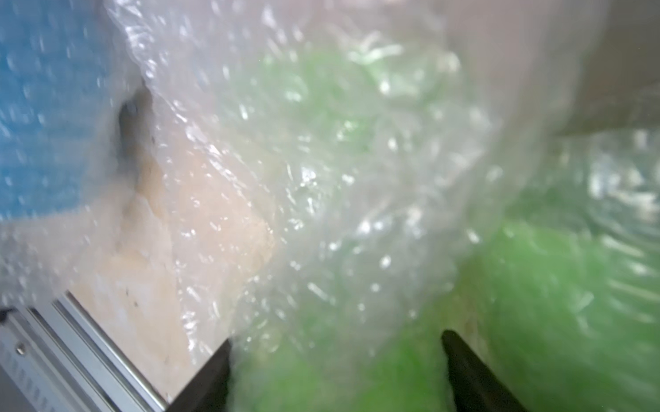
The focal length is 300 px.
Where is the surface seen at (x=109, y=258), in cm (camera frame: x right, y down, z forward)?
(-14.5, 3.2, 20.2)

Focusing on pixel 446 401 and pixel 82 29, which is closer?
pixel 446 401

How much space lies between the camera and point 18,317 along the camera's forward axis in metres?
0.26

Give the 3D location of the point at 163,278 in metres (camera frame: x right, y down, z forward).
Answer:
(-0.102, 0.041, 0.187)

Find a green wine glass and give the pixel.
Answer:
[337,403]

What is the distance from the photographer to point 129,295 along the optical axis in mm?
202

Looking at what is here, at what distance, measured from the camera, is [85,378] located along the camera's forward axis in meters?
0.24

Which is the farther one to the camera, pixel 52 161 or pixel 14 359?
pixel 14 359

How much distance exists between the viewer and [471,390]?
2.91 inches

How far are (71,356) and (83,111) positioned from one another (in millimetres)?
208

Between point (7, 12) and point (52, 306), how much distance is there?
0.712 feet

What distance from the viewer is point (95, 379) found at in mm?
233

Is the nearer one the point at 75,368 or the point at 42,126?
the point at 42,126

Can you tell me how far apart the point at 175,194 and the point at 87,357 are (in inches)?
6.40

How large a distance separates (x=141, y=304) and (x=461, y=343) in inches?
7.72

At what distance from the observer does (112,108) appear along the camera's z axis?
137 millimetres

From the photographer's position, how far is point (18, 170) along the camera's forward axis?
0.12 metres

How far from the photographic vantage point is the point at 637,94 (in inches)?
3.54
